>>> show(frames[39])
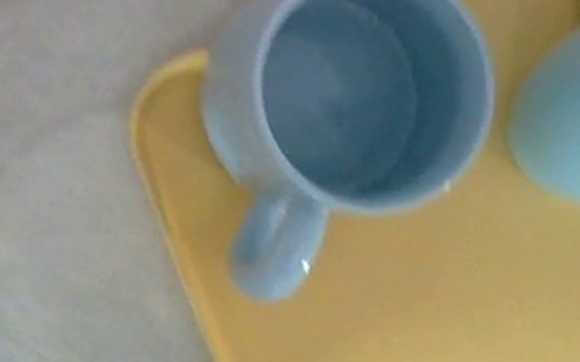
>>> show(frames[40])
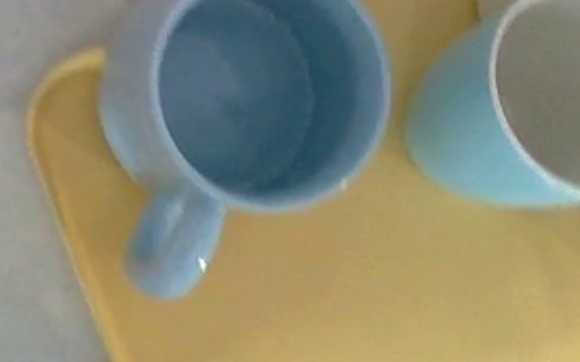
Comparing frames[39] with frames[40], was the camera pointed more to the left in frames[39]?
Yes
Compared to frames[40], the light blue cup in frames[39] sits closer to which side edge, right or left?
Right
